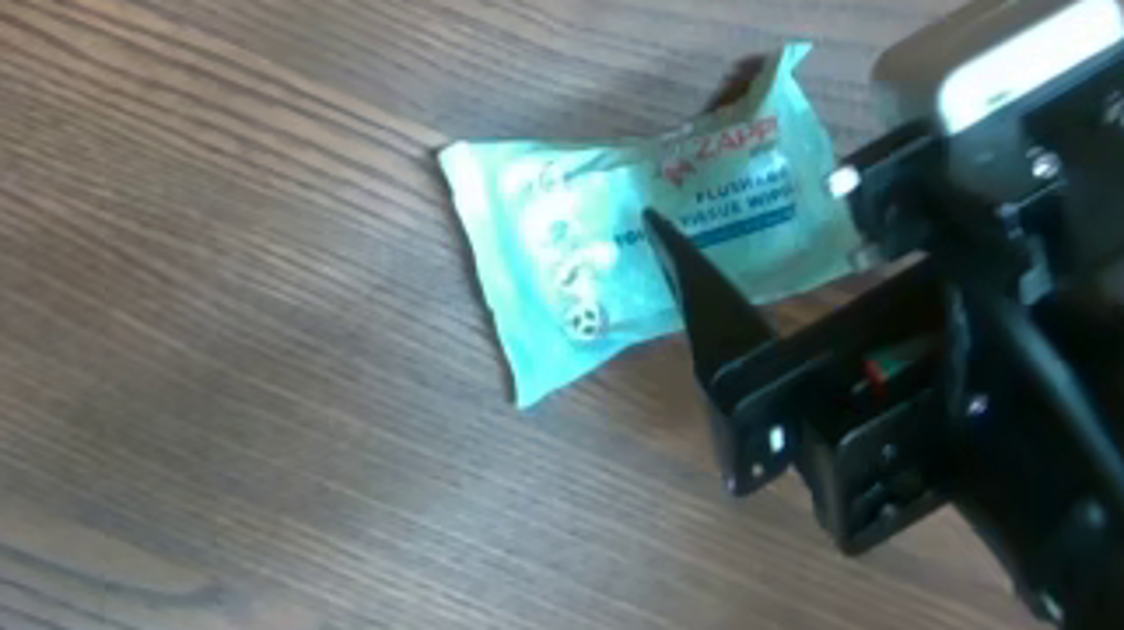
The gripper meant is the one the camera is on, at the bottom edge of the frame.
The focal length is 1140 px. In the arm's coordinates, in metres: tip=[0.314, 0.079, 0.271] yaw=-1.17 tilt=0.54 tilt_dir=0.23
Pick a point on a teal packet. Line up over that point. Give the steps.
Teal packet: pixel (726, 173)
Going straight down, the gripper lands at: (354, 377)
Error right in the picture ≈ 0.114 m
Error up in the picture ≈ 0.066 m
Picture right, in the arm's axes = (cos(yaw), sin(yaw)) = (cos(-1.17), sin(-1.17)) = (0.390, -0.921)
Picture up, in the arm's axes = (-sin(yaw), cos(yaw)) = (0.921, 0.390)
Move = error right * picture right + error up * picture up = 0.114 * (0.390, -0.921) + 0.066 * (0.921, 0.390) = (0.105, -0.079) m
Target = tip + move = (0.314, 0.079) + (0.105, -0.079) = (0.419, 0.000) m
Length of the move = sqrt(0.105^2 + (-0.079)^2) = 0.131 m
Lined up before moving (within 0.02 m)? 0.131 >= 0.02, so no
